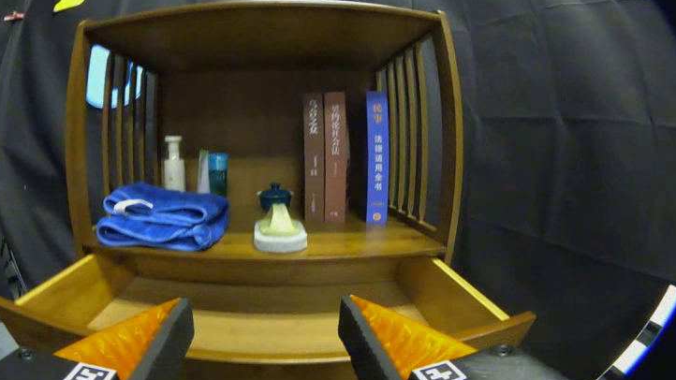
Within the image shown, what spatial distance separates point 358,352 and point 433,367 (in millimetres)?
44

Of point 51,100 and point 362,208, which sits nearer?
point 362,208

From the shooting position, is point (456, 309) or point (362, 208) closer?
point (456, 309)

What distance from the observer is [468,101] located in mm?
967

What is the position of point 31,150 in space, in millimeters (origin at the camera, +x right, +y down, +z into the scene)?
(-1157, -172, 725)

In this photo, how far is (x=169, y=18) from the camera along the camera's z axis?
12.20 inches

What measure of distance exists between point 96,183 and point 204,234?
2.564 feet

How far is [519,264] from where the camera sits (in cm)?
81.7

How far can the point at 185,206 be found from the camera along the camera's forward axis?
38.9cm

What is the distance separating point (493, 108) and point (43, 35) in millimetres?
1782

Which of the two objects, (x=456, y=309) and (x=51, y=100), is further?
(x=51, y=100)

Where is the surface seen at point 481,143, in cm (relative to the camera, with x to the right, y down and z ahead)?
(49.0, -16.8, 94.0)

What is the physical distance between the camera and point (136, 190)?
40.9 centimetres

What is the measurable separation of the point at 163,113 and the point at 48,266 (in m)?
1.03

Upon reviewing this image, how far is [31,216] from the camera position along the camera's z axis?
78.0 centimetres

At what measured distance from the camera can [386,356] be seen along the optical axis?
0.09 meters

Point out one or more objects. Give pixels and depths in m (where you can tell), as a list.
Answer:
- teal cup (218, 172): 0.555 m
- countertop (360, 238): 0.472 m
- drawer (261, 317): 0.406 m
- wooden cabinet (261, 141): 0.677 m
- dark-lidded pot (274, 198)
- white bottle (173, 164): 0.539 m

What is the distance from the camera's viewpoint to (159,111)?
1.994 ft
